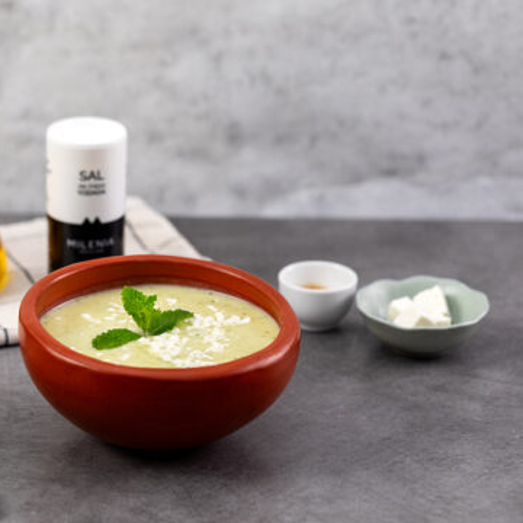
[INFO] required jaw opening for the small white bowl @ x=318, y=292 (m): 0.06
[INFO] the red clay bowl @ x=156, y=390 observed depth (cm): 103
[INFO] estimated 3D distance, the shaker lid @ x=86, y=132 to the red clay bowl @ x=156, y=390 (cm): 31
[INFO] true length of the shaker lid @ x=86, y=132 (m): 0.06
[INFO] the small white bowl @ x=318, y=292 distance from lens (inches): 49
